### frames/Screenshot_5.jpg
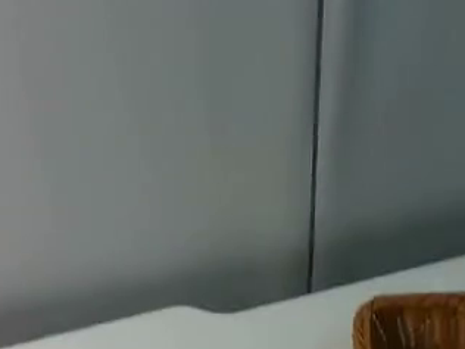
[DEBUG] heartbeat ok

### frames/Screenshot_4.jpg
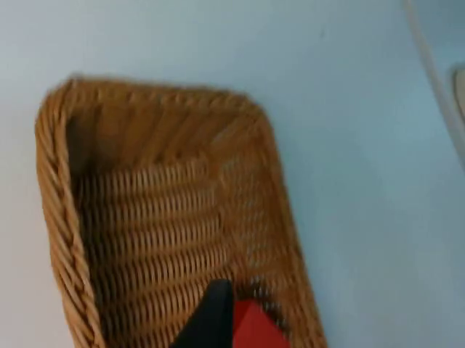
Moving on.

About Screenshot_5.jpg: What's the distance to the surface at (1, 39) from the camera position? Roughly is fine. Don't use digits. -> seventy-one centimetres
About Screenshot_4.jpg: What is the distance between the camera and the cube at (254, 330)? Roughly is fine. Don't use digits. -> thirty-three centimetres
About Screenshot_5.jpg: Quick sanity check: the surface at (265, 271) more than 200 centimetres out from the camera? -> no
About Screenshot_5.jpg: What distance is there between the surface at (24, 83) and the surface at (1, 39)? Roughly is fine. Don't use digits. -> four centimetres
